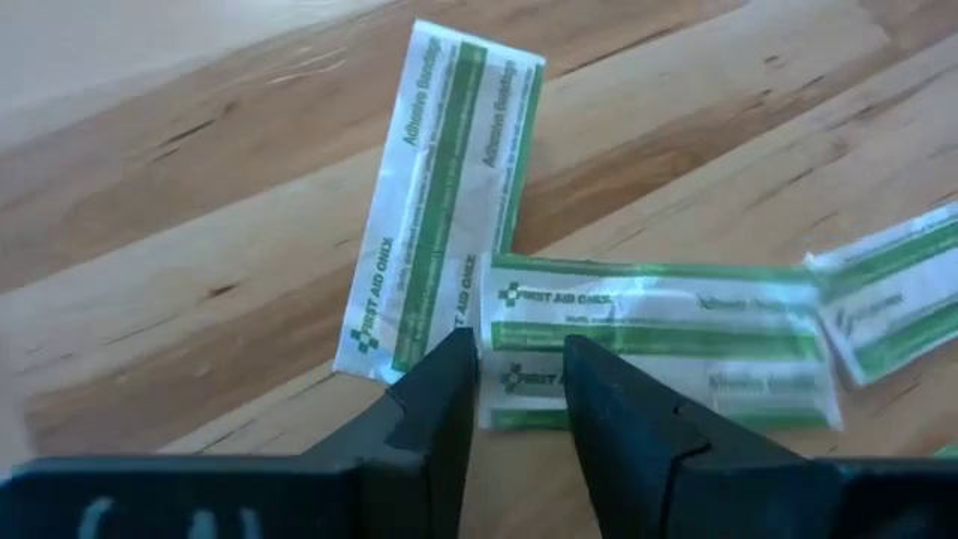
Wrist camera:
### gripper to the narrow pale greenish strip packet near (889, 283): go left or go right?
Looks like right.

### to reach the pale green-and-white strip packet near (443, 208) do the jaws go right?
Nope

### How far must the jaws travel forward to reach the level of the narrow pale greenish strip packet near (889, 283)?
I'd say 0.015 meters.

